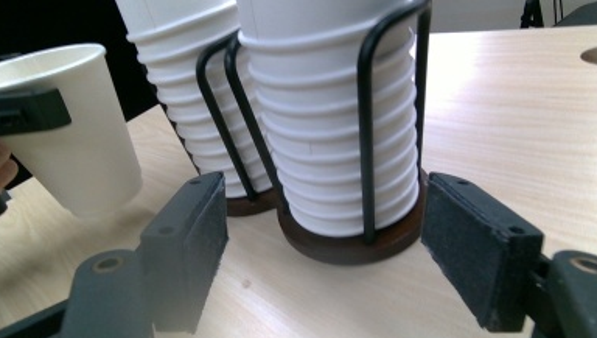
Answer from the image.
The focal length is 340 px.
Comparing the spot at (41, 69) and the spot at (445, 72), the smaller distance from the camera belongs to the spot at (41, 69).
In camera coordinates, the spot at (558, 137) has a depth of 24.6cm.
The distance of the spot at (465, 237) from the spot at (41, 69) is about 30.1cm.
Of the spot at (465, 237) and the spot at (453, 21), the one sitting further away is the spot at (453, 21).
The estimated depth of the spot at (31, 123) from the camera is 18.7cm.
Relative to the camera, the spot at (265, 63) sits at a depth of 15.6cm.
Taking depth into account, the spot at (31, 123) and the spot at (445, 72) are 37.8cm apart.
In the real scene, the spot at (265, 63) and the spot at (453, 21) are separated by 155.2cm, point to point.
